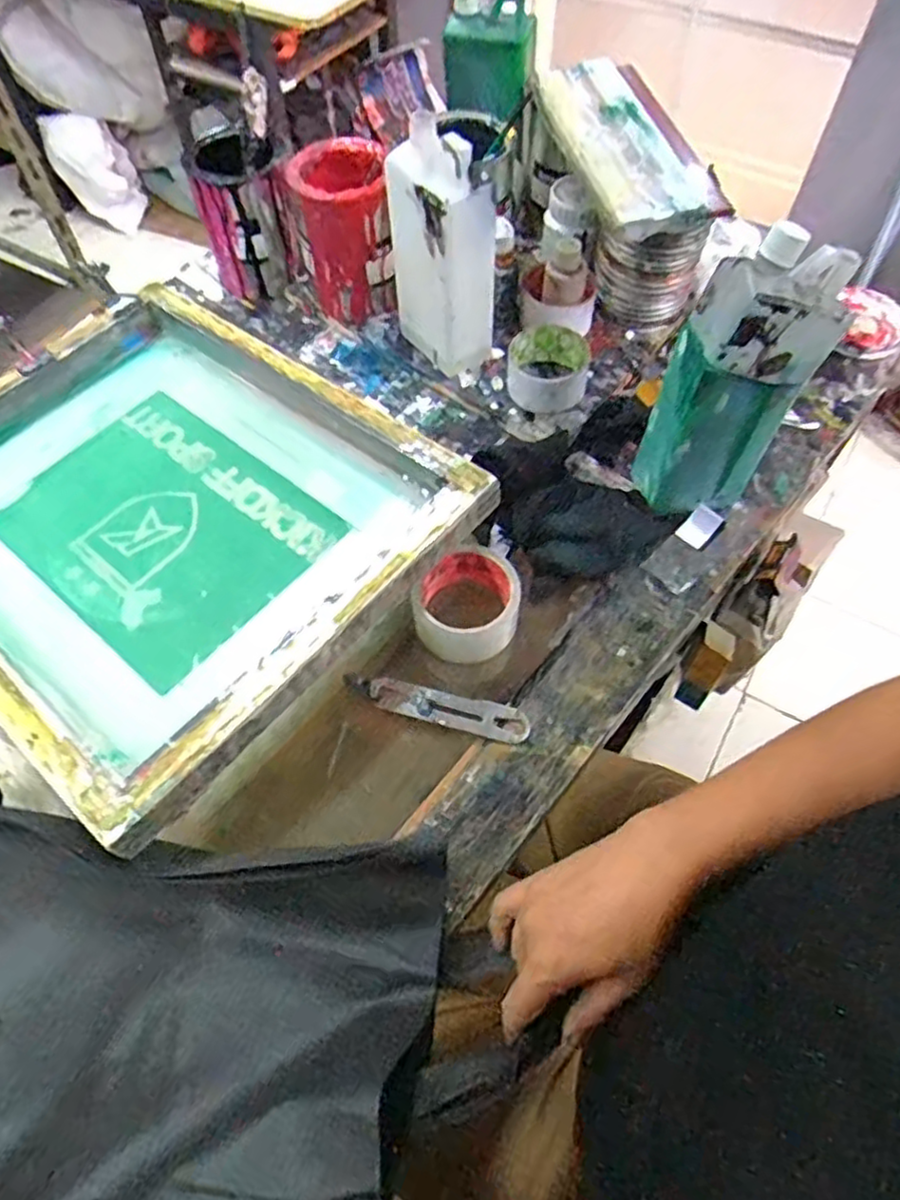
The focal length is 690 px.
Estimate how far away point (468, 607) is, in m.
0.582
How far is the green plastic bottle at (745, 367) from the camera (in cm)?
58.1
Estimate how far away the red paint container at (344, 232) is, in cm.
76.5
